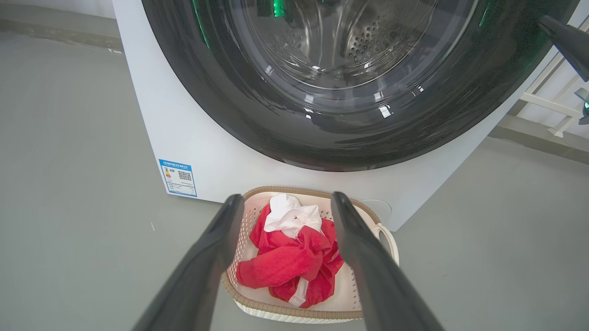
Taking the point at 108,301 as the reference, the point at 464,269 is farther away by 249 mm.
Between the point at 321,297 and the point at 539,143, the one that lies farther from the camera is the point at 539,143.
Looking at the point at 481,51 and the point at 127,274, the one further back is the point at 127,274.
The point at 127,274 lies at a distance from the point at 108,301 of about 50 mm.
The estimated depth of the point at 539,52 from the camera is 256 mm.
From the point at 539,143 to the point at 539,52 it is 1470 mm.
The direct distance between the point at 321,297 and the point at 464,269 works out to 473 mm.
